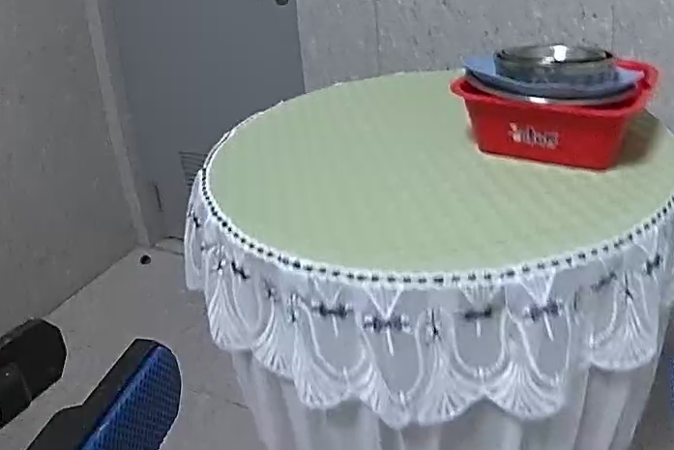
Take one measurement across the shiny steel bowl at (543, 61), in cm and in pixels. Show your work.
Real size ~ 13.2 cm
Edge pixels: (495, 60), (616, 68)
Apparent size = sqrt((616 - 495)**2 + (68 - 60)**2) = 121 px
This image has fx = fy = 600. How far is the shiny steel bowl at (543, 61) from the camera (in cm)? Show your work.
Distance from the camera = focal length * real size / apparent size = 600 * 13.2 / 121 = 65.5 cm
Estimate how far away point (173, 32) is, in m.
1.793
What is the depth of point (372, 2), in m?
1.439
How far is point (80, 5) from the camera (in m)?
1.793
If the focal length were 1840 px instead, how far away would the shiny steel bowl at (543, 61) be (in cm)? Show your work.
Distance from the camera = focal length * real size / apparent size = 1840 * 13.2 / 121 = 200.7 cm
